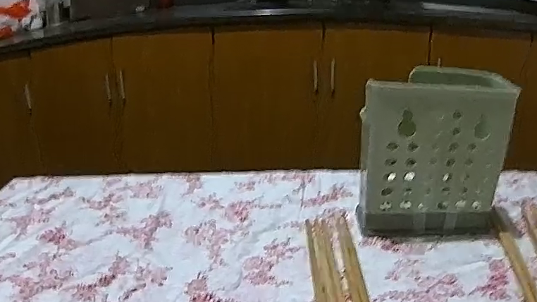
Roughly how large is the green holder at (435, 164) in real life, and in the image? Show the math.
Real size ≈ 15.9 cm
Edges: (434, 236), (442, 67)
Size in the image = √((442 − 434)² + (236 − 67)²) = 169 px
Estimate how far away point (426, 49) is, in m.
1.43
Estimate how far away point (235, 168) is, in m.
1.63
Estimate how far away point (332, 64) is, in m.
1.46
